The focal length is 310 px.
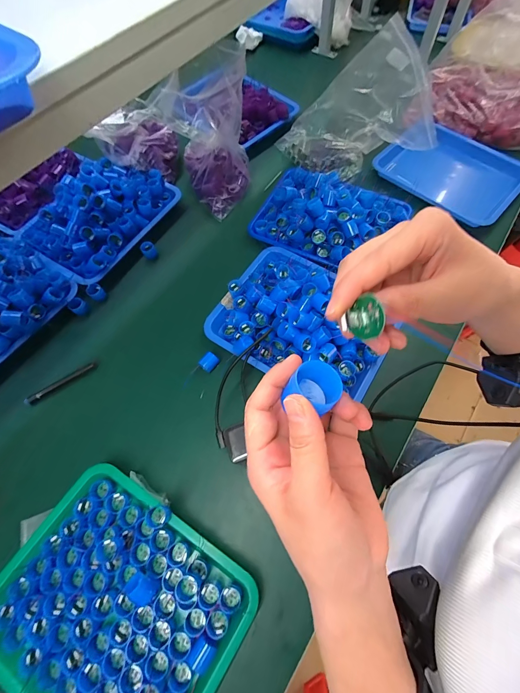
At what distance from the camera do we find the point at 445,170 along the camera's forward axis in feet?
2.759

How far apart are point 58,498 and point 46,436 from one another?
0.114 meters

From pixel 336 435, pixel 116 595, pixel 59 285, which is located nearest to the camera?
pixel 336 435

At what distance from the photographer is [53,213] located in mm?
694

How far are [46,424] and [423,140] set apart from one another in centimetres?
104.2

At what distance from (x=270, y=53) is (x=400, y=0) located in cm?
80.7

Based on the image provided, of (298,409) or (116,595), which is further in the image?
(116,595)

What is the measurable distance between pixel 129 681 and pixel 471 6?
7.901 ft

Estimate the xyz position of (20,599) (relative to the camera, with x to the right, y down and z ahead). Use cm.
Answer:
(-33.2, 35.2, 45.8)

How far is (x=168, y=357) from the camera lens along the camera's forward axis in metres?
0.751

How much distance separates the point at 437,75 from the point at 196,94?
2.533ft

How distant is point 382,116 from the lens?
67.7 centimetres

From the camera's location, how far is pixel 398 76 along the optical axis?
2.213ft

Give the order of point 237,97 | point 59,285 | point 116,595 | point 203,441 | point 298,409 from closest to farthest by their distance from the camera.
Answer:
point 298,409, point 116,595, point 237,97, point 59,285, point 203,441

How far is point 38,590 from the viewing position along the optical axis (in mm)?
459

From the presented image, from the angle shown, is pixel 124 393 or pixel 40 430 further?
pixel 124 393

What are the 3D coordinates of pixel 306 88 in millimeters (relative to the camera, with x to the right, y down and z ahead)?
(190, -1038, 1215)

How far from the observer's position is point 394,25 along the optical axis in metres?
0.603

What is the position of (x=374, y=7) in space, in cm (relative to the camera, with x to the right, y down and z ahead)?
(47.2, -139.1, 121.6)

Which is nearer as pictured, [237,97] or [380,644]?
[380,644]

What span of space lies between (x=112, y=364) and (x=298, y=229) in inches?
19.51

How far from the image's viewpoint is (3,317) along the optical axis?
586mm

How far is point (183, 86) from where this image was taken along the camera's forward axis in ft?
2.023
